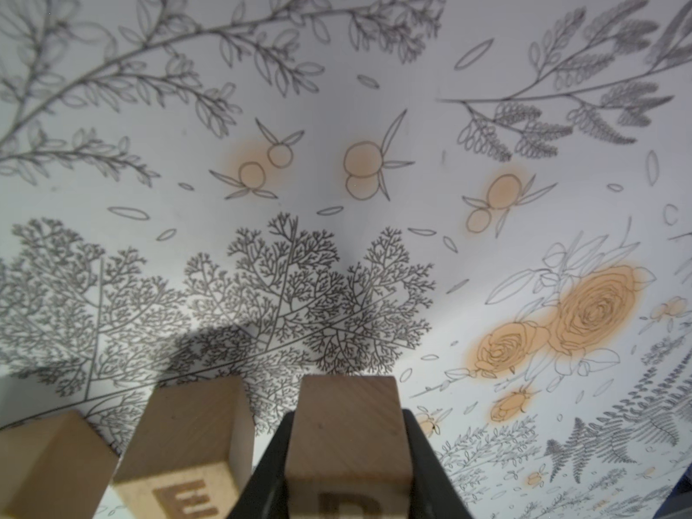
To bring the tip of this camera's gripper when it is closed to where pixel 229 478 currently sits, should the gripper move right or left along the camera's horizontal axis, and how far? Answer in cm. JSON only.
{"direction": "left", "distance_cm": 3.3}

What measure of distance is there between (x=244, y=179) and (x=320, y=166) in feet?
0.067

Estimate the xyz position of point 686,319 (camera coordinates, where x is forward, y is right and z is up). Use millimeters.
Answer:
(139, 163, -27)

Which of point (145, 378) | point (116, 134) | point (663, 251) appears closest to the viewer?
point (116, 134)

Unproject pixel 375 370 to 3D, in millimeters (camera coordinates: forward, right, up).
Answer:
(115, 12, -41)

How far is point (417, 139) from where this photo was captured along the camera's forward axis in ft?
0.263

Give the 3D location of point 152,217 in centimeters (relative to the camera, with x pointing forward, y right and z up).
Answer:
(7.6, -5.1, 1.0)

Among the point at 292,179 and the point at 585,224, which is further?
the point at 585,224

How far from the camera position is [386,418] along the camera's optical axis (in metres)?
0.082

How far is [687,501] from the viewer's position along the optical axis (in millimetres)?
266

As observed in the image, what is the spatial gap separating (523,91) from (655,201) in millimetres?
71

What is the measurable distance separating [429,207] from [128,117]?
8.1 cm

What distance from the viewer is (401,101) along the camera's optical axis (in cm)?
7.6

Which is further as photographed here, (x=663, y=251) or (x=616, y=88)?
(x=663, y=251)

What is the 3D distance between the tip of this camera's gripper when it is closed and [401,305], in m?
0.042

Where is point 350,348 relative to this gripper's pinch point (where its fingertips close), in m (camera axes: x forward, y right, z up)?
(0.013, 0.002, 0.020)

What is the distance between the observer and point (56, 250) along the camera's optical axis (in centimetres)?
7.5

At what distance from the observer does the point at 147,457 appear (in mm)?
81

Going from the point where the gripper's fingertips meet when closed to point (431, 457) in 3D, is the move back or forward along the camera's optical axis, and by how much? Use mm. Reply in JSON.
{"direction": "back", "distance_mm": 20}

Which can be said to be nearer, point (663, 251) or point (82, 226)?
point (82, 226)

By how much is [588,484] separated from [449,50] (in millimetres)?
269

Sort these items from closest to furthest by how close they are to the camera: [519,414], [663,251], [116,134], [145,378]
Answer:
[116,134] → [145,378] → [663,251] → [519,414]

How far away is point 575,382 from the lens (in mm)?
144

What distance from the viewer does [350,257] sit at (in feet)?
0.301

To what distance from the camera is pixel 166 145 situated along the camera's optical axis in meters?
0.070

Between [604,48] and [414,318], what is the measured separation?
0.297 ft
